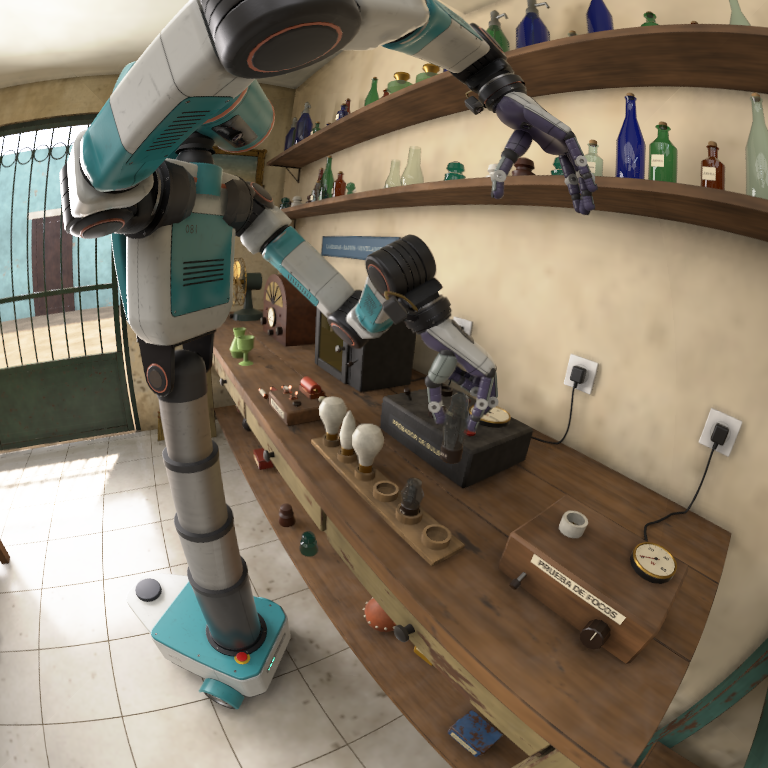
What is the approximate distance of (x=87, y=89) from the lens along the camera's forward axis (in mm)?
1270

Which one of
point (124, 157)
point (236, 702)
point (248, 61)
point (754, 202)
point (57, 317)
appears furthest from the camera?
point (57, 317)

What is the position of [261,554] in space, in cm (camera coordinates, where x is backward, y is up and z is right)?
(-149.8, -77.1, -55.4)

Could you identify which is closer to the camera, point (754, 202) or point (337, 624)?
point (754, 202)

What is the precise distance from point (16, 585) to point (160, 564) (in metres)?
0.772

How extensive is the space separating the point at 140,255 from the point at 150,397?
2.290 metres

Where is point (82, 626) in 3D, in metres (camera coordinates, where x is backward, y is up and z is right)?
(-0.879, -0.939, -1.168)

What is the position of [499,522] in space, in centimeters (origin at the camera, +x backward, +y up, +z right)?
(-61.5, -24.9, 20.8)

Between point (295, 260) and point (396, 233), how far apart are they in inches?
31.93

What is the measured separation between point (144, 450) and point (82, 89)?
248.4cm

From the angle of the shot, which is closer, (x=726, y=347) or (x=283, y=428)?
(x=726, y=347)

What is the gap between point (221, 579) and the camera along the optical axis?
740mm

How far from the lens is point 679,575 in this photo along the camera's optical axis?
1.200 feet

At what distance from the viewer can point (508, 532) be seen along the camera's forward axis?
0.590 meters

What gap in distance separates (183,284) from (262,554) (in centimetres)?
138.1

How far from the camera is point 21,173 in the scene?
4517 millimetres

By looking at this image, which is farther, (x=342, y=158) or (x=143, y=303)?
(x=342, y=158)

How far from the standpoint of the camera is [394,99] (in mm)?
971

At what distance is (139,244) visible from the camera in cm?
43.4

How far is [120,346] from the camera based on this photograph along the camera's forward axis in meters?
2.057

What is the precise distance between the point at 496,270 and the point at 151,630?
1.550 m

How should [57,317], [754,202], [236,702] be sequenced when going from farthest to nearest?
[57,317] → [236,702] → [754,202]

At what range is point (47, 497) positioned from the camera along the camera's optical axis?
4.757 feet
